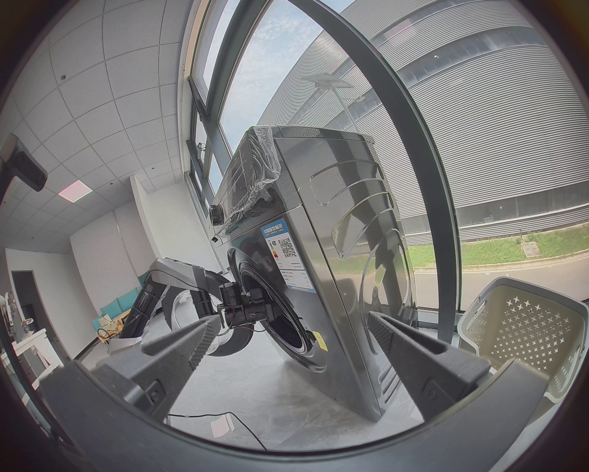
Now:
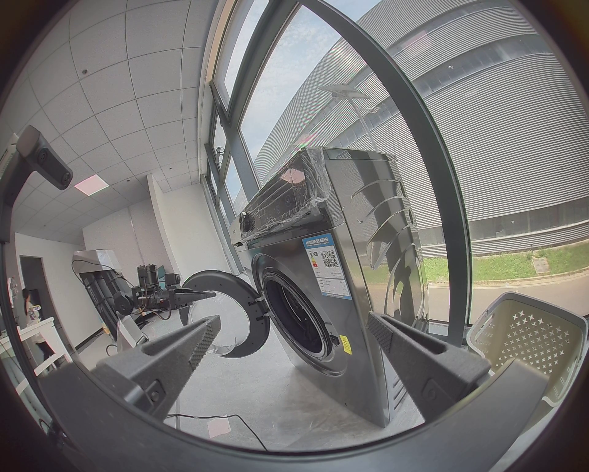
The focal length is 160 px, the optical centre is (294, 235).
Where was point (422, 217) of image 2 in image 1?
[406, 205]
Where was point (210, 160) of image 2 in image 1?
[193, 157]
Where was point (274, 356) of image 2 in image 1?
[264, 352]
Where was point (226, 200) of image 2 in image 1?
[210, 197]
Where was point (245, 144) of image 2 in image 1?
[225, 138]
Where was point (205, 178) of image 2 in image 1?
[189, 176]
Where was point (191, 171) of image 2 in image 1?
[175, 169]
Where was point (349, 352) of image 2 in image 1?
[324, 348]
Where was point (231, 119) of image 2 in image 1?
[210, 113]
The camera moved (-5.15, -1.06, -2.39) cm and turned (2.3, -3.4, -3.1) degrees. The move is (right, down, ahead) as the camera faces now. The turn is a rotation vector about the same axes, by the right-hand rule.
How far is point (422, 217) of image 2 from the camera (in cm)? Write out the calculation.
Match in image 1: (406, 205)
Lens distortion: too large to triangulate
Depth ≈ 53.6 cm
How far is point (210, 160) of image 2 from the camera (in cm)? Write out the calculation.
Match in image 1: (193, 157)
Lens distortion: too large to triangulate
Depth ≈ 287.8 cm
